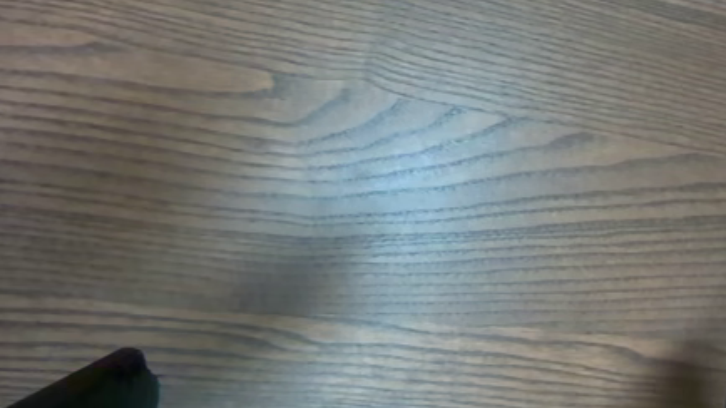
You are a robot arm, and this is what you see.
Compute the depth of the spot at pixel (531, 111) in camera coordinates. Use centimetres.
30.6
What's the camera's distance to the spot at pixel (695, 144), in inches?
12.8
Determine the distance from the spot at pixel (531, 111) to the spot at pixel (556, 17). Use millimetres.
59
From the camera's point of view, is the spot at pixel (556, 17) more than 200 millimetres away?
yes
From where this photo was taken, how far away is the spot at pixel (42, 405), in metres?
0.077
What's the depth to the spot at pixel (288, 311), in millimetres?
285
